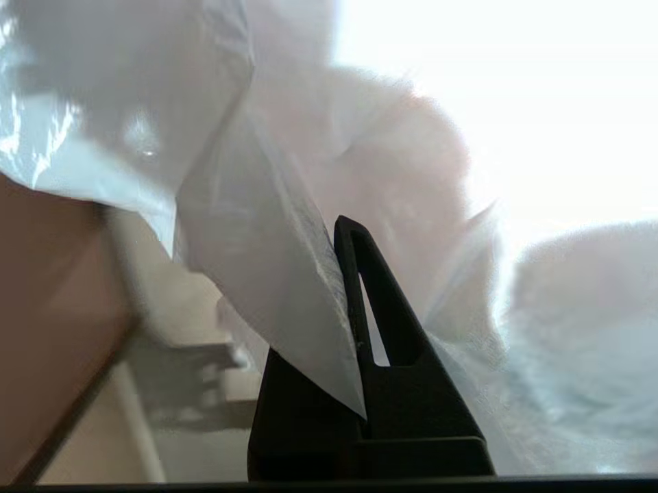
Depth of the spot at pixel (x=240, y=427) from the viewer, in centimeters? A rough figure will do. 81
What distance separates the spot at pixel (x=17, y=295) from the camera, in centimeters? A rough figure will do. 43
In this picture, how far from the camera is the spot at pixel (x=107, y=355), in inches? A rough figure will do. 23
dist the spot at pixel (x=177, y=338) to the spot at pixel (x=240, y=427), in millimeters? 211
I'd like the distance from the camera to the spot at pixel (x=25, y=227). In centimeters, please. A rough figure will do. 46
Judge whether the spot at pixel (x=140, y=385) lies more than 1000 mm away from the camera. no
